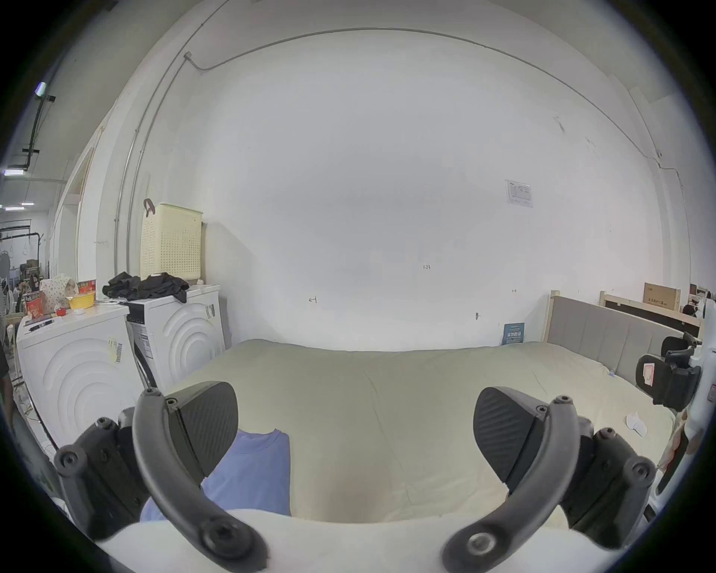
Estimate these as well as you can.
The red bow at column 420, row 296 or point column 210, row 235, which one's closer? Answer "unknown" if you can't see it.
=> unknown
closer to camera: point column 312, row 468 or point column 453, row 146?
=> Point column 312, row 468.
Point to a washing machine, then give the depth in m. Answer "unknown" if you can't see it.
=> column 182, row 332, 0.79 m
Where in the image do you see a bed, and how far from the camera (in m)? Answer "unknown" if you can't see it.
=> column 388, row 407, 0.63 m
